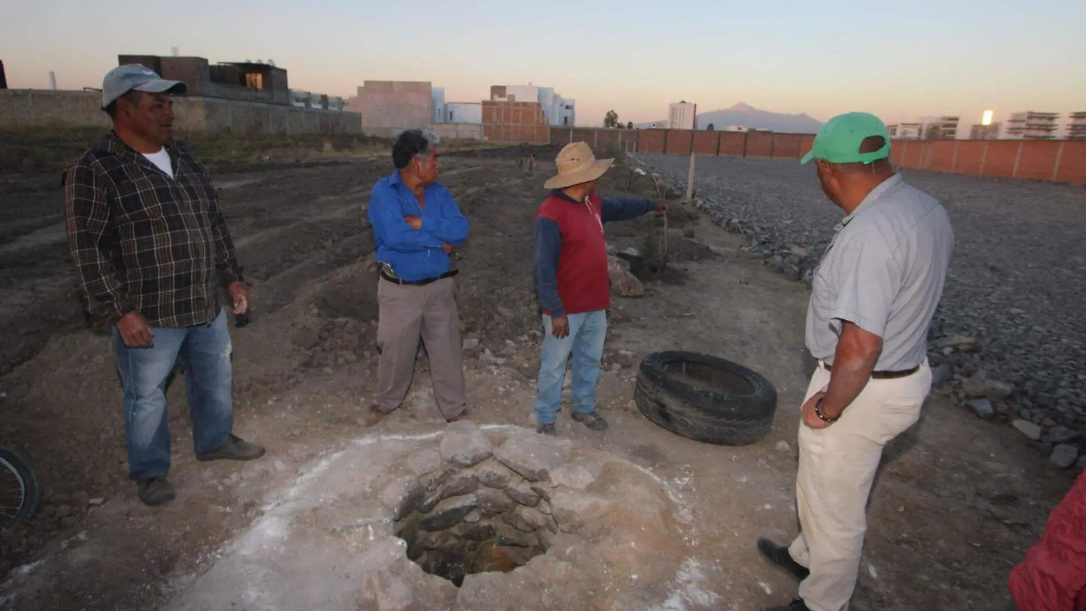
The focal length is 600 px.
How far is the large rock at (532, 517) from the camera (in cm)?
369.3
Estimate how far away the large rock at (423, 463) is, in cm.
353.1
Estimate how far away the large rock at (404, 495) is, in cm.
333.0
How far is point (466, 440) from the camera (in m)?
3.66
